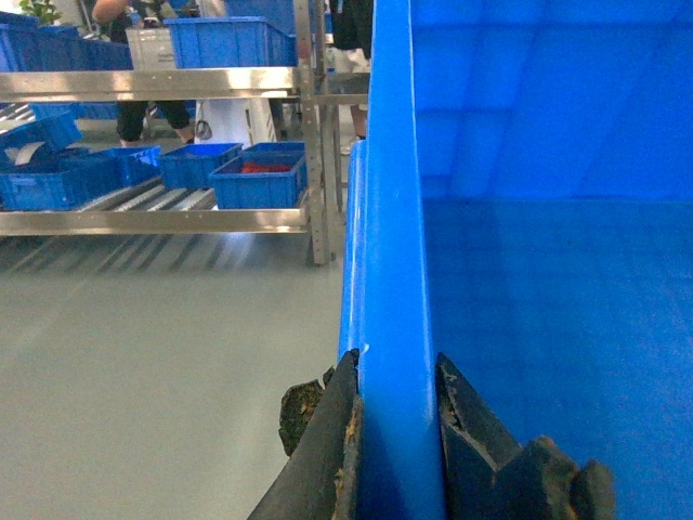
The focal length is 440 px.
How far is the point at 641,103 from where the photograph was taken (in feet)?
0.811

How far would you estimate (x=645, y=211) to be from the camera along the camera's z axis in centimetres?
30.9

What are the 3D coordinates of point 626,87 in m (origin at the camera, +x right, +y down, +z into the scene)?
(0.147, -0.101, 0.238)

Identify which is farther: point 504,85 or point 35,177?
point 35,177

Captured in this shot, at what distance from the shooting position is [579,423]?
0.766ft

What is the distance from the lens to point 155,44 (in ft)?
7.026

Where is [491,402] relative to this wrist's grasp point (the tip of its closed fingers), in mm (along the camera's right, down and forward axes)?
(65, 50, 141)

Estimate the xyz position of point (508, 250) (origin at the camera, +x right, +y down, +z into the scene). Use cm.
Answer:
(10.2, -1.3, 29.6)

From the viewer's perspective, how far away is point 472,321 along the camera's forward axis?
27.0cm

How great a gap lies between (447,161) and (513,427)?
170mm

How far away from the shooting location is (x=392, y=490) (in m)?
0.076

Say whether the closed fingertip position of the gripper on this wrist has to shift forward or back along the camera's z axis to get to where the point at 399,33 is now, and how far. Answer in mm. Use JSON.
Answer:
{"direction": "forward", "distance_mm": 64}

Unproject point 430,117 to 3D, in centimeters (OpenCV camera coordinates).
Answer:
(4.4, -9.2, 26.2)

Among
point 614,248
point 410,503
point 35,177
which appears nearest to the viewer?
point 410,503

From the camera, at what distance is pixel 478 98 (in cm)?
24.8

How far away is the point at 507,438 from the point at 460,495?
15 mm

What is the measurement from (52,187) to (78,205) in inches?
4.80

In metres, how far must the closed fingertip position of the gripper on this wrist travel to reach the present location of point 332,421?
0.029

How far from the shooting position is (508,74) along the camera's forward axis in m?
0.234

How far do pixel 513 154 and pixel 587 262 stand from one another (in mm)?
87

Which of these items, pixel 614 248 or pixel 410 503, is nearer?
pixel 410 503

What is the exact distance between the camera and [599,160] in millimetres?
288

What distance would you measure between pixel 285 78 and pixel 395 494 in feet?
5.281

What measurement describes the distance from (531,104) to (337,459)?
24.4cm

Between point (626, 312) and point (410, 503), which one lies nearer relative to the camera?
point (410, 503)

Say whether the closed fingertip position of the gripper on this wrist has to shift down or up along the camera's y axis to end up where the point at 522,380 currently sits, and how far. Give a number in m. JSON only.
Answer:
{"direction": "down", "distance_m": 0.040}

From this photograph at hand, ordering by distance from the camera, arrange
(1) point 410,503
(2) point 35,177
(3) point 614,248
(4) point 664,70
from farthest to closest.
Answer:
1. (2) point 35,177
2. (3) point 614,248
3. (4) point 664,70
4. (1) point 410,503
